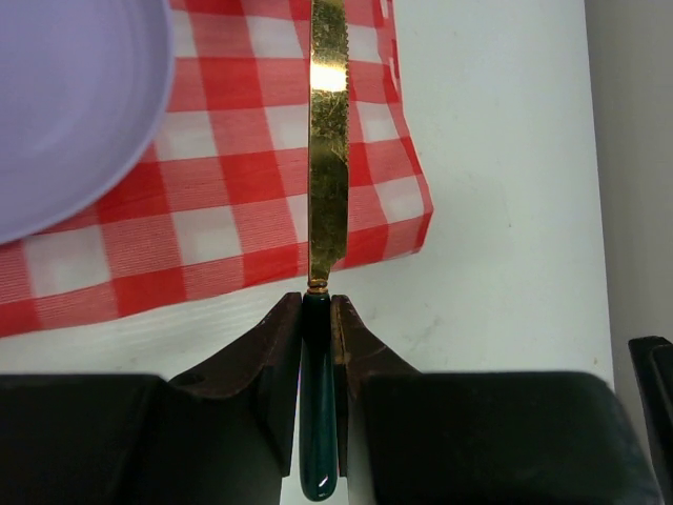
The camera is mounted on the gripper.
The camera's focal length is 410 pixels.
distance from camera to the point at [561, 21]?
44.9 cm.
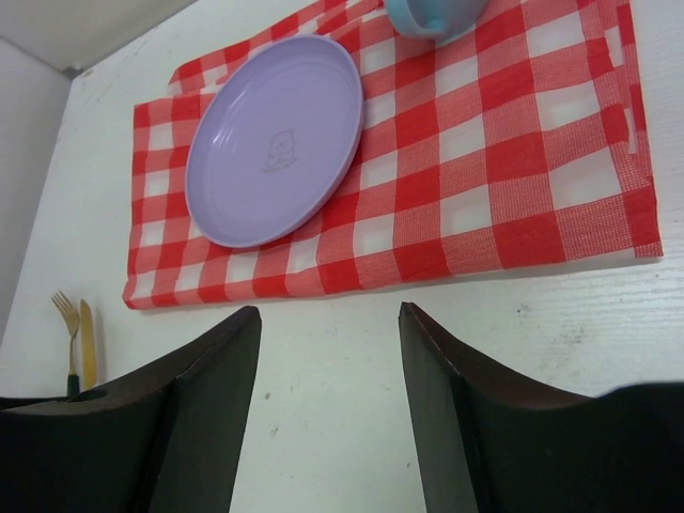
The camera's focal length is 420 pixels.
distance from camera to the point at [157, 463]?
7.0 cm.
